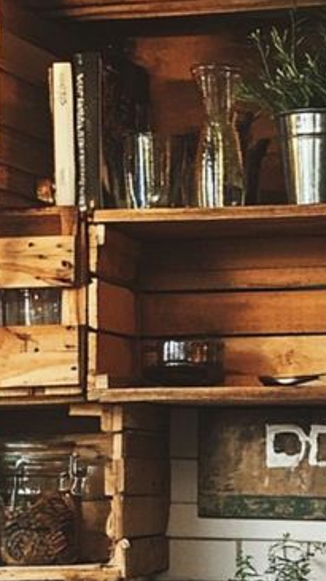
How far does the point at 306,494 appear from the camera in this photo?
305 cm

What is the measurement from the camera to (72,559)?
9.72 ft

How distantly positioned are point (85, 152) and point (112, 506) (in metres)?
0.63

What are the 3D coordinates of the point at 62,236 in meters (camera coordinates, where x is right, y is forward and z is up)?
(-0.18, 2.93, 0.09)

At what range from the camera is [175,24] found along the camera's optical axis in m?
3.17

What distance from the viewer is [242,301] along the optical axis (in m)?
3.09

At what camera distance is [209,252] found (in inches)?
123

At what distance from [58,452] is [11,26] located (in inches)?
30.4

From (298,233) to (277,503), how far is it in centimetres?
50

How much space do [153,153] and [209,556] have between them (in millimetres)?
770

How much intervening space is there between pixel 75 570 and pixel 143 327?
0.53 m

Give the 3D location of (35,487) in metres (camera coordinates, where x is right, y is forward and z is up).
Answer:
(-0.23, 3.00, -0.36)

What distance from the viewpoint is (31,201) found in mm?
3027

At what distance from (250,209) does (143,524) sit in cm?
62

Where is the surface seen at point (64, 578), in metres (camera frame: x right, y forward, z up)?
(-0.17, 2.85, -0.50)

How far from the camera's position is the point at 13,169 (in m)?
2.96

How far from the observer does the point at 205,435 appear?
10.3 feet

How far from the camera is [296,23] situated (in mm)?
3081
